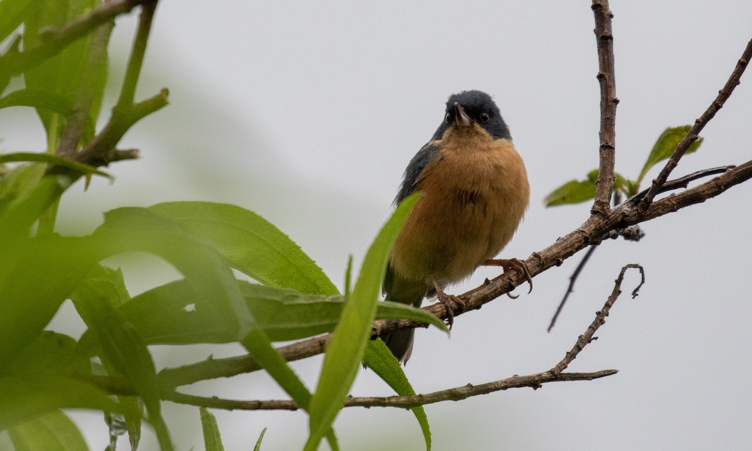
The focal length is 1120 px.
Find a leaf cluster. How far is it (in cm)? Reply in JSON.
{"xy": [621, 181], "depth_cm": 47.8}
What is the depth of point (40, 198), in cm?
26.0
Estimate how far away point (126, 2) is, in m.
0.268
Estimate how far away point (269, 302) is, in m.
0.287
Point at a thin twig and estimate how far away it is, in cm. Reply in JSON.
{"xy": [448, 392], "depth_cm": 35.9}
